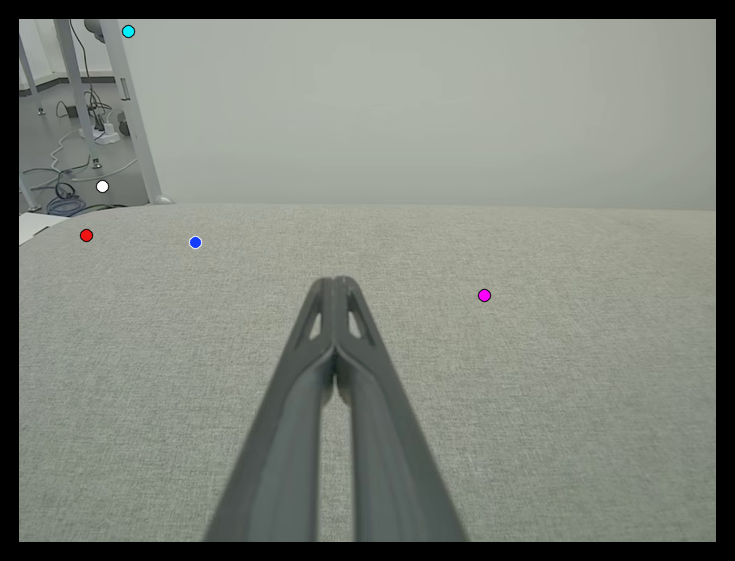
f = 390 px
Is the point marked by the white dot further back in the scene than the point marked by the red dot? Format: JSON {"result": true}
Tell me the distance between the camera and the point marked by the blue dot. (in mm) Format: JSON {"result_mm": 370}
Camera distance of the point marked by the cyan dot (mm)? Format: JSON {"result_mm": 515}
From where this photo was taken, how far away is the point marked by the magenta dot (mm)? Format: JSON {"result_mm": 327}
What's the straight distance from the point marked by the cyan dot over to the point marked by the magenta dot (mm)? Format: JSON {"result_mm": 627}
